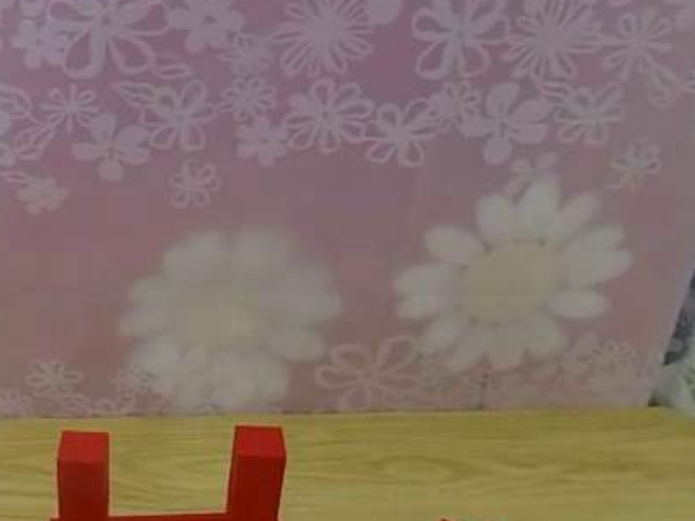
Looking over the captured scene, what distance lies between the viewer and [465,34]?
2.009 feet

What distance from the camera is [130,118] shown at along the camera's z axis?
22.22 inches

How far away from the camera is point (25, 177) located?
0.564m

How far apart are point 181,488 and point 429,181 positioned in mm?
327

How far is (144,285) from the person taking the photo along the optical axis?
2.125 feet

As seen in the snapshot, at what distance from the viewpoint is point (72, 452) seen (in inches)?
19.54

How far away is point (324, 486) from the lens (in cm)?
67.7

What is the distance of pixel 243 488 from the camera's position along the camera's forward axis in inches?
21.59

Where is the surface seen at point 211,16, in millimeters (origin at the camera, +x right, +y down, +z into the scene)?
(-87, -178, 547)

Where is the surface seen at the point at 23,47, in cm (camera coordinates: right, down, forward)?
(-20.9, -15.8, 51.9)

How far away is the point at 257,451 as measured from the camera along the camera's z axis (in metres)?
0.537

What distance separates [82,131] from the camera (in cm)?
55.6

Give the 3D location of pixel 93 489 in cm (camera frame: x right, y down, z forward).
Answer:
(-15.9, 16.4, 51.5)
